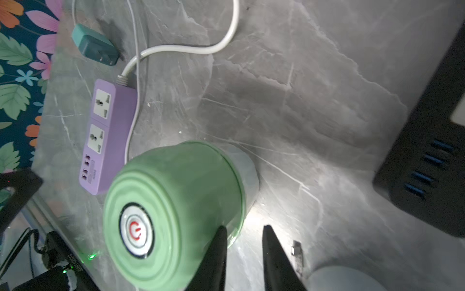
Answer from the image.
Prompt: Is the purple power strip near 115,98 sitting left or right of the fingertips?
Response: Left.

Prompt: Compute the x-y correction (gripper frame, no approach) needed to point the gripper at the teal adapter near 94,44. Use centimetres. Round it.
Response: Left 21 cm, then up 10 cm.

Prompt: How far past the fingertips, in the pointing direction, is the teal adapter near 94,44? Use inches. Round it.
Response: 8 in.

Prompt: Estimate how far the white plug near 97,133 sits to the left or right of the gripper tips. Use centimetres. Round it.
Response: Left 21 cm.

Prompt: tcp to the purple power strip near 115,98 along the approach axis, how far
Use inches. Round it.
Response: 6 in.

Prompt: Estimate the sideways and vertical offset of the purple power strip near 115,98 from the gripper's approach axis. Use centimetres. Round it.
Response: Left 17 cm, then up 4 cm.

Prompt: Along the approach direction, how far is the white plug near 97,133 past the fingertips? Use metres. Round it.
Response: 0.16 m.

